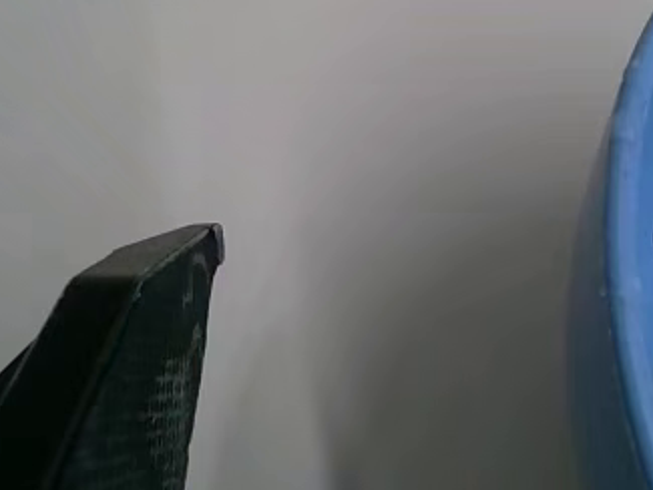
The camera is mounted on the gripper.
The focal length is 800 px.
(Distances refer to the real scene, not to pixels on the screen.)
need distance the spot at pixel x=284, y=288 to the spot at pixel x=238, y=322 About 0.009 meters.
What's the depth of the spot at pixel x=256, y=386 in this frame? About 0.124 meters.
The spot at pixel x=639, y=372 is how far from the camera? About 0.067 meters.
Depth comparison between the spot at pixel x=238, y=322 and the spot at pixel x=603, y=354: which is farther? The spot at pixel x=238, y=322.
Guess how far the spot at pixel x=284, y=288 is from the lens. About 0.133 meters.
